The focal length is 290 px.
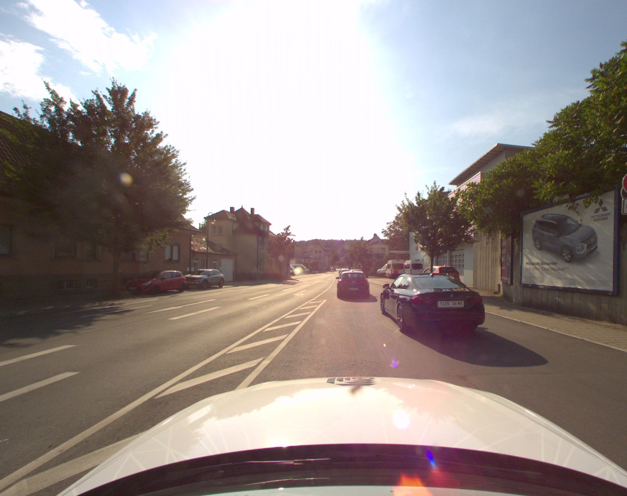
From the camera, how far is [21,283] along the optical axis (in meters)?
16.0

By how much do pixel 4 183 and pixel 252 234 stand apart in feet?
88.1

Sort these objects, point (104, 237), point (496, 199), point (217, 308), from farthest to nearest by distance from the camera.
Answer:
1. point (104, 237)
2. point (217, 308)
3. point (496, 199)

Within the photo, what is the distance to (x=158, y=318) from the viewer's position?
32.7 feet

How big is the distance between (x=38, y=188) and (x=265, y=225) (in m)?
33.8

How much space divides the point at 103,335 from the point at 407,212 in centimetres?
1658

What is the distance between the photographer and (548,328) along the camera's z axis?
20.6ft

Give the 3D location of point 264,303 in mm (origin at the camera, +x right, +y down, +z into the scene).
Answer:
(-2130, 2514, 13560)

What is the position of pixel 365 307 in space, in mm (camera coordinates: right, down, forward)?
(2120, 2346, 11397)

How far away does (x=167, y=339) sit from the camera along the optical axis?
22.2ft

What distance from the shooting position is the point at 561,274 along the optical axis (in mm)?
8203

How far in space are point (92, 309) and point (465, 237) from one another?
20017 mm

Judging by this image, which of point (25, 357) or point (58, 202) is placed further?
point (58, 202)

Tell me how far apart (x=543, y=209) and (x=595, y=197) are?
6.86 feet

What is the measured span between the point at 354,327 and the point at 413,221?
12.3 meters

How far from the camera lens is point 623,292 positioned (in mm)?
6312

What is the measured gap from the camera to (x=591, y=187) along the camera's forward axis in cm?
820

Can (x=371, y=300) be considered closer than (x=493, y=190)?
No

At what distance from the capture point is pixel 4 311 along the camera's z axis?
1255 cm

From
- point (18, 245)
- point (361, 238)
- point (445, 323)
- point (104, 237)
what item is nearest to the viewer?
point (445, 323)

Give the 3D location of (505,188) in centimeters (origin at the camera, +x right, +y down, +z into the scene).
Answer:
(692, -210, 990)

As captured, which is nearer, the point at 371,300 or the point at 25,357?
the point at 25,357

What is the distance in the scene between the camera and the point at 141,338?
275 inches
